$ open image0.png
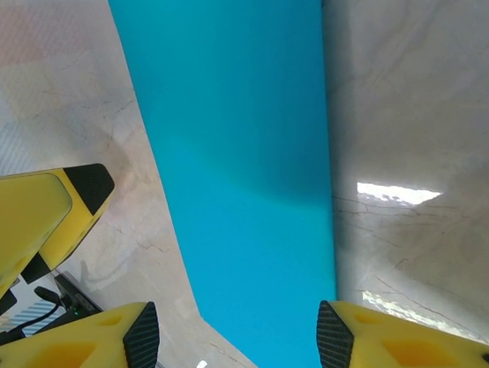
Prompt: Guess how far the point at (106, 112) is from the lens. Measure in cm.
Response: approx. 17.7 cm

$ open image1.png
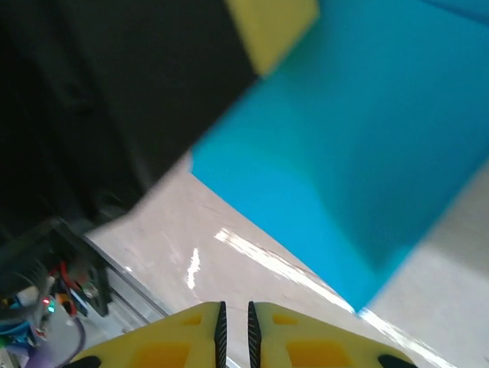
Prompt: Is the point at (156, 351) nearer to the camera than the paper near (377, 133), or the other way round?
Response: the point at (156, 351)

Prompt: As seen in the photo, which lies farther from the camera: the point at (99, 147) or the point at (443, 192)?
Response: the point at (443, 192)

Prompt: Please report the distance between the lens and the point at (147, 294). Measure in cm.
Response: approx. 25.3 cm

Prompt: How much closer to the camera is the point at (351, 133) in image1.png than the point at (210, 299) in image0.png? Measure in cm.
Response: 7.6 cm

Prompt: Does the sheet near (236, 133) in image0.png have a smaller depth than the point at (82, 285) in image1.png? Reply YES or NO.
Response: YES

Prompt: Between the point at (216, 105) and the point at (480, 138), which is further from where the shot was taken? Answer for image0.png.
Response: the point at (216, 105)

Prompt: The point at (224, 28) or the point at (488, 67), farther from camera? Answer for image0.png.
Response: the point at (224, 28)

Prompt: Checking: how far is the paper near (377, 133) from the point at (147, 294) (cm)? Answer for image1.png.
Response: approx. 20.9 cm

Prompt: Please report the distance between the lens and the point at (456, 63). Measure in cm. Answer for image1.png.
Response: approx. 8.5 cm

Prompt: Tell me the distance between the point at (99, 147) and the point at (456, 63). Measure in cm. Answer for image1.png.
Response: approx. 8.6 cm

